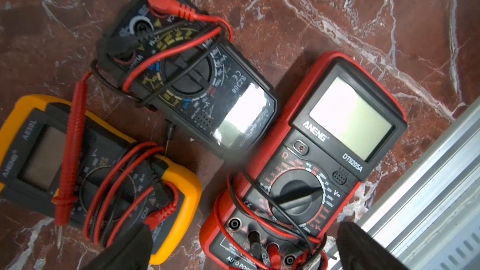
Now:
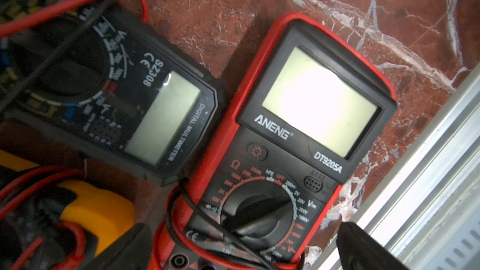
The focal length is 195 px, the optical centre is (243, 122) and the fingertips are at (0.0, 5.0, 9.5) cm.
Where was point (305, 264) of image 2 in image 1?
[326, 244]
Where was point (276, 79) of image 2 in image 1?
[320, 97]
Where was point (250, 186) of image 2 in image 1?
[293, 173]
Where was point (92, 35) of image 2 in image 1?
[208, 56]
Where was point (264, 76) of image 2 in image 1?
[313, 95]
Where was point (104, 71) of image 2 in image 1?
[210, 80]
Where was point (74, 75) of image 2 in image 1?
[193, 81]
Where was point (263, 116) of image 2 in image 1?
[309, 122]
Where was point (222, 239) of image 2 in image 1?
[268, 211]
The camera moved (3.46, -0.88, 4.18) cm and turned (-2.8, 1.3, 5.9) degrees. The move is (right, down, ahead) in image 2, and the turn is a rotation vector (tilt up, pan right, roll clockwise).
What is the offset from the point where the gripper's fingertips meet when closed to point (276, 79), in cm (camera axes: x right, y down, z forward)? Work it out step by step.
In image 1: (320, 97)
Lens distortion: small
Corrected for the turn = (320, 97) rotated by (2.8, -1.3, -5.9) degrees = (312, 80)
Parallax in x = 312 − 276 = 36 px
Pixels from centre = 312 − 243 = 69 px
Depth = (focal length × move right − pixels from centre × move ahead) ÷ parallax = (195 × 3.46 − 69 × 4.18) ÷ 36 = (674.7 − 288.42) ÷ 36 = 386.28 ÷ 36 = 10.7 cm
Right of the camera ≈ 1.8 cm
Down from the camera ≈ -2.2 cm
Offset = (right, down, depth) − fingertips = (1.8, -2.2, 10.7) − (0.0, 5.0, 9.5) = (1.8, -7.2, 1.2) cm
If I closed now, would that point be between the fingertips? no
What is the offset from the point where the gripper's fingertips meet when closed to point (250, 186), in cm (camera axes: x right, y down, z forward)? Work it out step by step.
In image 1: (293, 173)
Lens distortion: small
Corrected for the turn = (293, 173) rotated by (2.8, -1.3, -5.9) degrees = (292, 158)
Parallax in x = 292 − 250 = 42 px
Pixels from centre = 292 − 243 = 49 px
Depth = (focal length × move right − pixels from centre × move ahead) ÷ parallax = (195 × 3.46 − 49 × 4.18) ÷ 42 = (674.7 − 204.82) ÷ 42 = 469.88 ÷ 42 = 11.2 cm
Right of the camera ≈ 0.4 cm
Down from the camera ≈ 3.4 cm
Offset = (right, down, depth) − fingertips = (0.4, 3.4, 11.2) − (0.0, 5.0, 9.5) = (0.4, -1.6, 1.7) cm
If I closed now, would that point be between the fingertips? no
